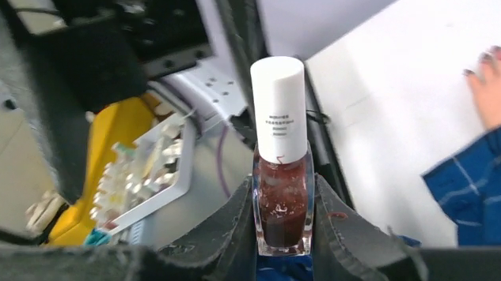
From the viewpoint of this photo, the plaid sleeve near [497, 185] is 33 cm away.
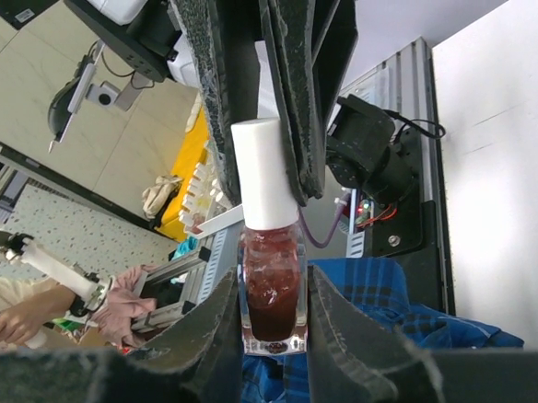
From the viewpoint of this photo, the polish bottle is 11 cm away.
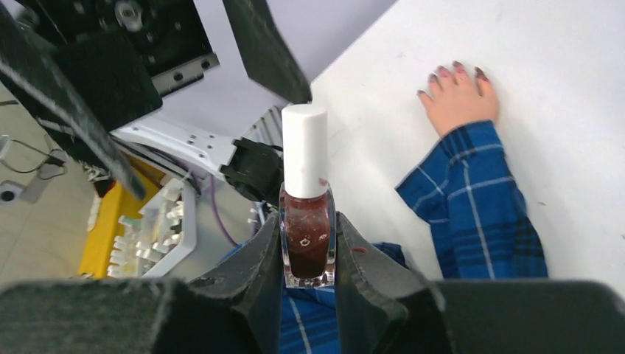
From the viewpoint of this photo, the blue plaid sleeve near [458, 191] is 34 cm away.
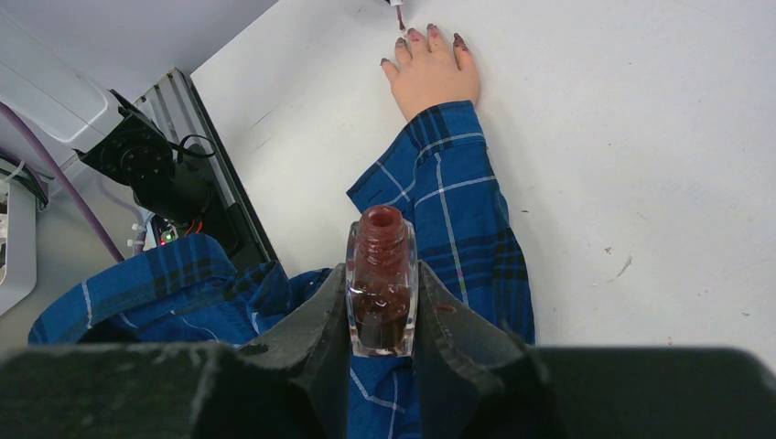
From the viewpoint of this photo, the bottle is 11 cm away.
